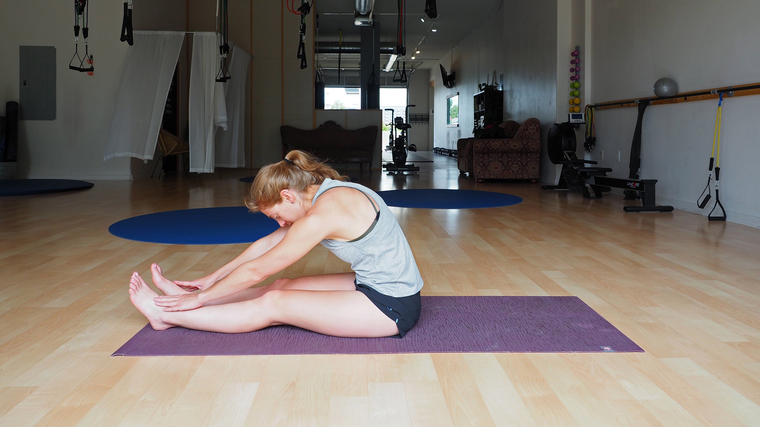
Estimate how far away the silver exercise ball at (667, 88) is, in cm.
521.9
